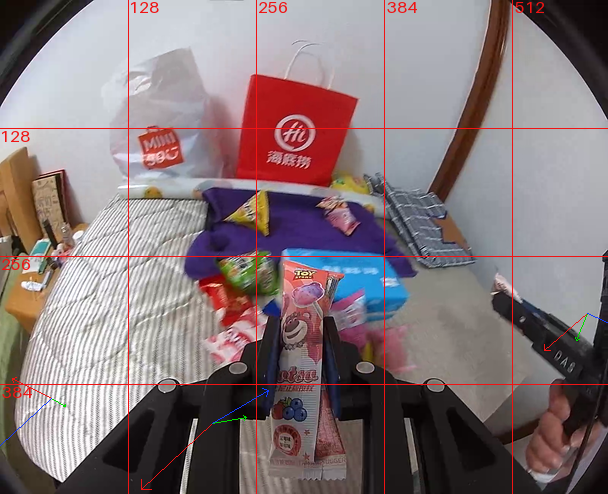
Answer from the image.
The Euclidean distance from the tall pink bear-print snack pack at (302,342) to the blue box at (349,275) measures 187 mm.
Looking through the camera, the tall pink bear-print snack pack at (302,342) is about 99 mm away.
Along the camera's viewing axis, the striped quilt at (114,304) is 221 mm out.
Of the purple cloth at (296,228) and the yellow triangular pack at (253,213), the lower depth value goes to the yellow triangular pack.
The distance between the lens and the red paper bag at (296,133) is 449 mm.
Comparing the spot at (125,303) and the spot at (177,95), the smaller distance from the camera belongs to the spot at (125,303).
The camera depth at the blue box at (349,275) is 276 mm.
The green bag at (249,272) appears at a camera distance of 248 mm.
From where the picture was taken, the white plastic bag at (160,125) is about 324 mm away.
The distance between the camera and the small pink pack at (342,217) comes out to 455 mm.
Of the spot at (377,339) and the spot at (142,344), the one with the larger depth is the spot at (377,339).
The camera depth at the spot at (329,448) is 72 mm.
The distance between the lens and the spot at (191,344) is 220 mm.
